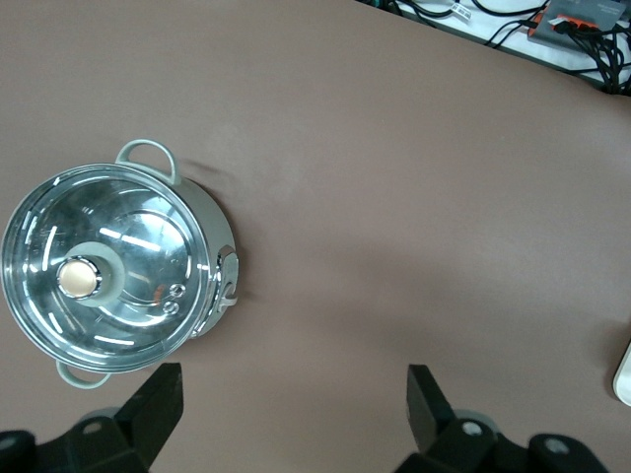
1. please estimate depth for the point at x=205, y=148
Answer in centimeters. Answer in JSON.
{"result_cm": 55.9}
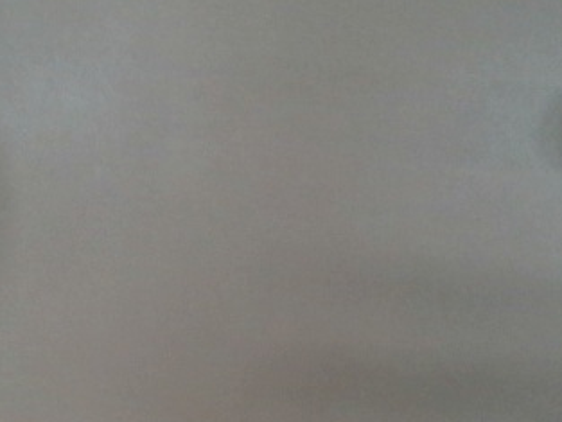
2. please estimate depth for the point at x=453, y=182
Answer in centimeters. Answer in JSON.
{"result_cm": 64.0}
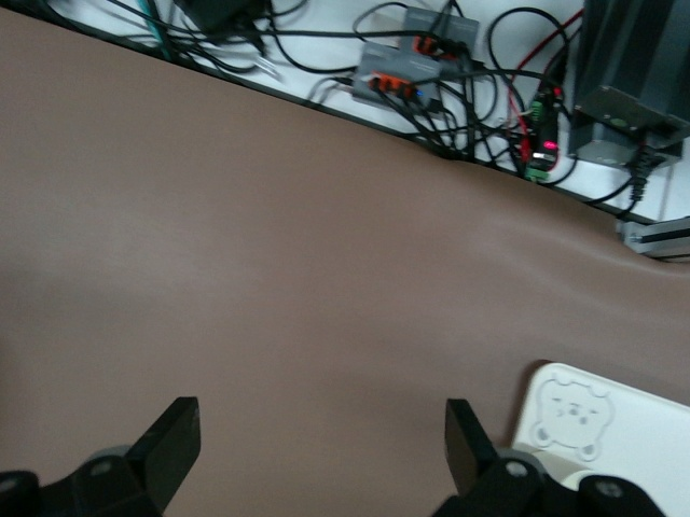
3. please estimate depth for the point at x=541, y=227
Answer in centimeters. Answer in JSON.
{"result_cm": 52.3}
